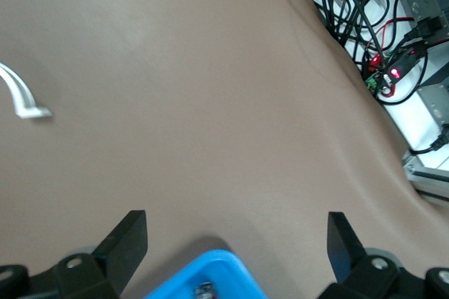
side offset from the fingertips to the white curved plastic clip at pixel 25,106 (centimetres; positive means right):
-27.3
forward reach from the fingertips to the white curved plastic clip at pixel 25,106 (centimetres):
21.4
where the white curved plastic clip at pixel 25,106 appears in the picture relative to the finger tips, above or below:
above
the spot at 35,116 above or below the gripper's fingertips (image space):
above
